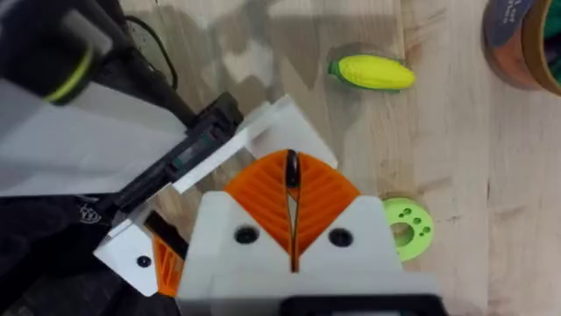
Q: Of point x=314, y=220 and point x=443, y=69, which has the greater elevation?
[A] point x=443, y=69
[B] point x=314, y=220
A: [B]
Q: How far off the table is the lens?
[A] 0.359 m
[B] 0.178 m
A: [A]
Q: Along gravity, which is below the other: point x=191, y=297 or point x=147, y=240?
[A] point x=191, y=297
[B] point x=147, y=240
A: [B]
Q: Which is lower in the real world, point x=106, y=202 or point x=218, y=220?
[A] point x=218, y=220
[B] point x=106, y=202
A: [B]
